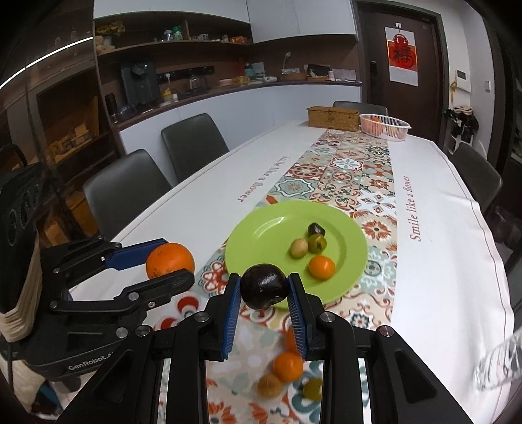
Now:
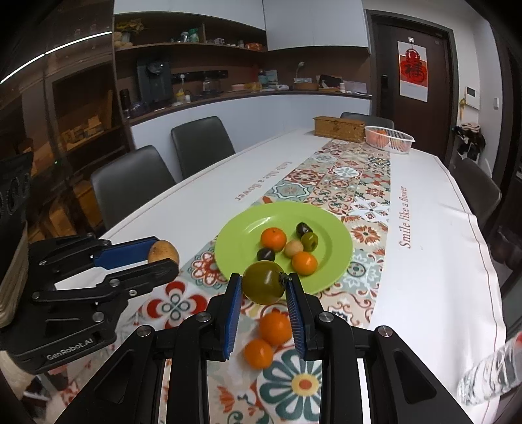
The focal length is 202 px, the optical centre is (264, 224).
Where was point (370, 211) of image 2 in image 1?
[377, 204]
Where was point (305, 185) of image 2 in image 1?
[308, 180]
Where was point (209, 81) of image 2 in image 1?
[196, 78]
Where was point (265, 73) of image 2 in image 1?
[251, 66]
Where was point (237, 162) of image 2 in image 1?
[233, 160]
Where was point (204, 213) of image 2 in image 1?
[207, 218]
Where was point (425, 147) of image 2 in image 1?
[419, 131]
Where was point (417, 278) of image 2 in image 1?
[430, 271]
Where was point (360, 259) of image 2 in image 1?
[374, 257]
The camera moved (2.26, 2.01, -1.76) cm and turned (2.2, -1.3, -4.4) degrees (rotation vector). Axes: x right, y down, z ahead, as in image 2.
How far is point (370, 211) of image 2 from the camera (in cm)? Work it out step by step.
In image 1: (377, 204)
Lens distortion: too large to triangulate
Depth by eye ~ 39.3 cm
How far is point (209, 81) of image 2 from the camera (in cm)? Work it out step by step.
In image 1: (196, 78)
Lens distortion: too large to triangulate
Depth by eye ~ 135.8 cm
